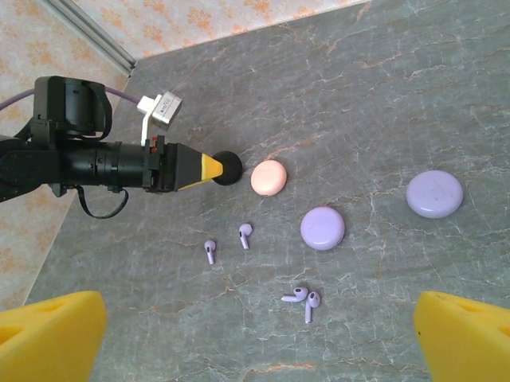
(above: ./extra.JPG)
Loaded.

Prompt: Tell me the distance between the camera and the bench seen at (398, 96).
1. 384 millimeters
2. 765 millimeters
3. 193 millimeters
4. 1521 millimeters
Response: 1

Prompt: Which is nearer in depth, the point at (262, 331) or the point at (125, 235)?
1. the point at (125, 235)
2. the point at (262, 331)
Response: 2

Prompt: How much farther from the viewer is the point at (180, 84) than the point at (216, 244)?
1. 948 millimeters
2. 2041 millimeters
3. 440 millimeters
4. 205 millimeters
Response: 4

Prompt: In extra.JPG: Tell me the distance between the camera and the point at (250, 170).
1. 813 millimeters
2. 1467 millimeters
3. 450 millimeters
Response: 3

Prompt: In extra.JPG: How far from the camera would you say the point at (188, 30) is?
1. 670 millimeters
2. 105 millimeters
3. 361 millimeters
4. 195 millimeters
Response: 1

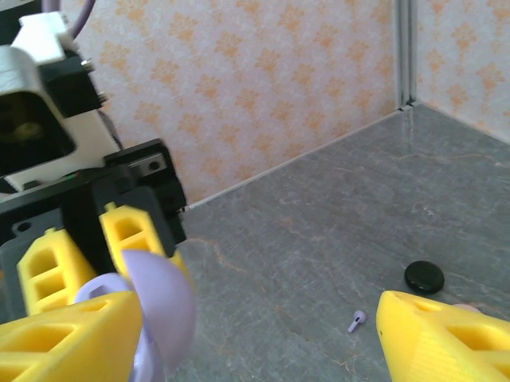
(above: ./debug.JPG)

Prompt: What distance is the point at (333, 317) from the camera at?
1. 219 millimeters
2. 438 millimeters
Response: 2

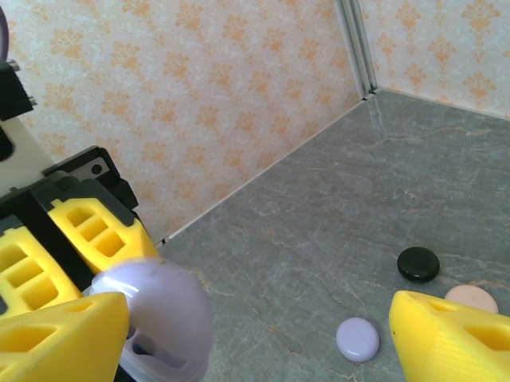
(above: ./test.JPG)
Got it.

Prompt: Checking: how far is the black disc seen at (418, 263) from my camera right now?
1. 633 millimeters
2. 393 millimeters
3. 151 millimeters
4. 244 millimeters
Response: 2

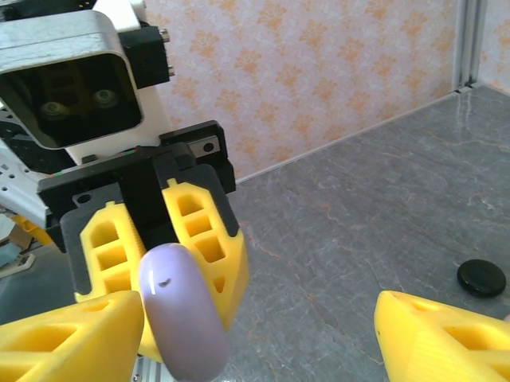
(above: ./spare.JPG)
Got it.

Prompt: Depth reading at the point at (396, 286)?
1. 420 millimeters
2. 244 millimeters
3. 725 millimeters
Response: 1

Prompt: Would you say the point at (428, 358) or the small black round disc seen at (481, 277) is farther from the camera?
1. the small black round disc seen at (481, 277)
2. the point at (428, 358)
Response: 1

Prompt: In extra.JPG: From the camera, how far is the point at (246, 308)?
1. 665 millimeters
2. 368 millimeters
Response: 2

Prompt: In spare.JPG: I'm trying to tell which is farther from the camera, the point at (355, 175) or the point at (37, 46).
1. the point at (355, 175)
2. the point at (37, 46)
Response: 1

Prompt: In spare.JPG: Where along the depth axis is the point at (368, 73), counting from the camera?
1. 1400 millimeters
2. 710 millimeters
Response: 2

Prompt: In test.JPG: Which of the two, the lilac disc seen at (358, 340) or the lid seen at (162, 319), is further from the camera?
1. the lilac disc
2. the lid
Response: 1

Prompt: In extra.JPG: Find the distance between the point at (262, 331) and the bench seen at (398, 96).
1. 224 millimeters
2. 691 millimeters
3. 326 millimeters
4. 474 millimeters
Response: 3

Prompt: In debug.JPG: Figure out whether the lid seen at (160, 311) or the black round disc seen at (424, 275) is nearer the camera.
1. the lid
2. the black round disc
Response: 1

